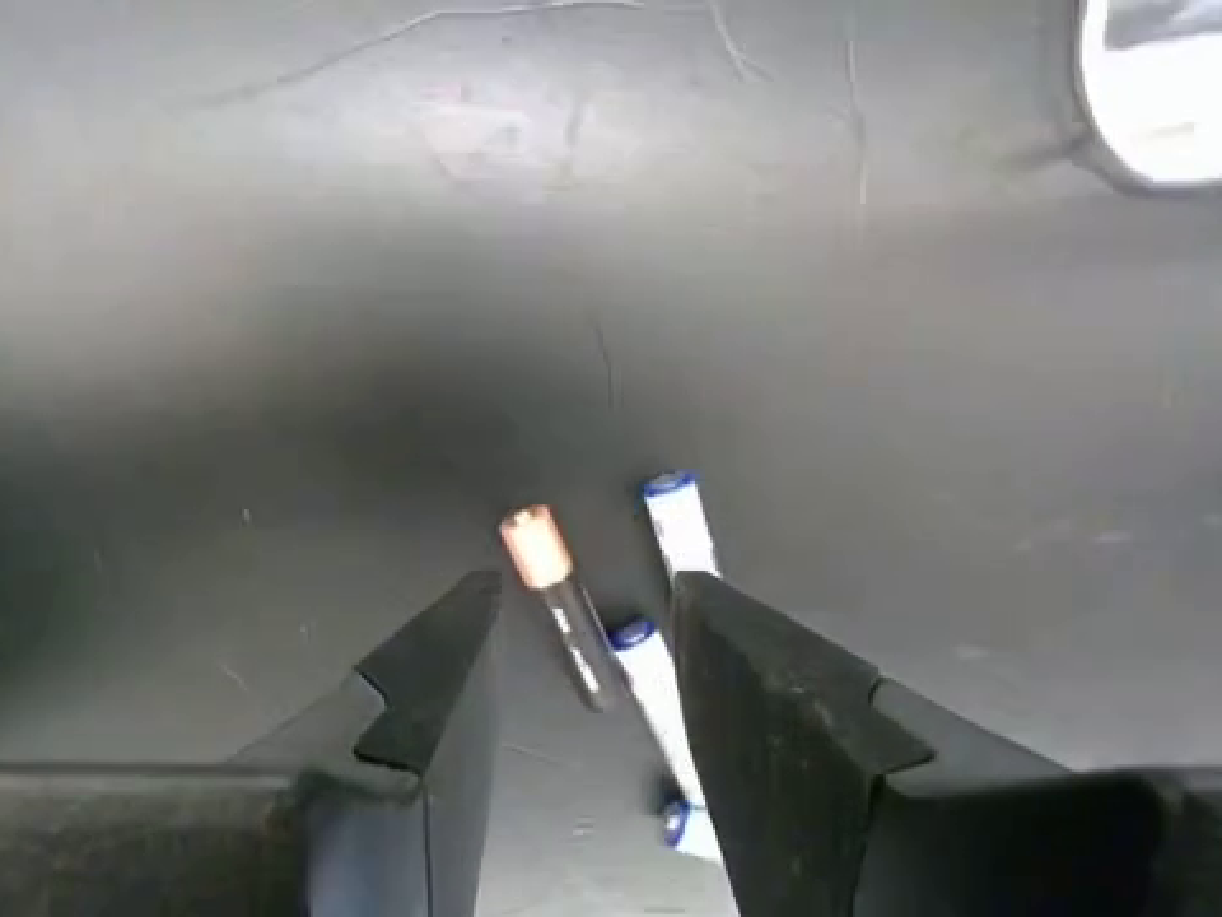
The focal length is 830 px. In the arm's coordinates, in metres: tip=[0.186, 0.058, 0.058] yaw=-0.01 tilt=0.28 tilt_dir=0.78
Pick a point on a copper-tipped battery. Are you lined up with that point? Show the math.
Copper-tipped battery: at (533, 538)
Going straight down, the gripper lands at: (509, 528)
Error right in the image ~ 0.005 m
Error up in the image ~ -0.002 m
Image right, in the arm's axes = (cos(yaw), sin(yaw)) = (cos(-0.01), sin(-0.01)) = (1.000, -0.010)
Image up, in the arm's axes = (-sin(yaw), cos(yaw)) = (0.010, 1.000)
Move = error right * image right + error up * image up = 0.005 * (1.000, -0.010) + (-0.002) * (0.010, 1.000) = (0.005, -0.002) m
New position = tip + move = (0.186, 0.058) + (0.005, -0.002) = (0.191, 0.056) m
Length of the move = sqrt(0.005**2 + (-0.002)**2) = 0.005 m
Lined up (within 0.02 m)? 0.005 < 0.02, so yes
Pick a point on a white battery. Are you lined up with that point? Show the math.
White battery: at (635, 640)
Going straight down, the gripper lands at: (509, 528)
Error right in the image ~ 0.027 m
Error up in the image ~ -0.026 m
Image right, in the arm's axes = (cos(yaw), sin(yaw)) = (cos(-0.01), sin(-0.01)) = (1.000, -0.010)
Image up, in the arm's axes = (-sin(yaw), cos(yaw)) = (0.010, 1.000)
Move = error right * image right + error up * image up = 0.027 * (1.000, -0.010) + (-0.026) * (0.010, 1.000) = (0.027, -0.026) m
New position = tip + move = (0.186, 0.058) + (0.027, -0.026) = (0.213, 0.032) m
Length of the move = sqrt(0.027**2 + (-0.026)**2) = 0.037 m
Lined up (within 0.02 m)? 0.037 >= 0.02, so no
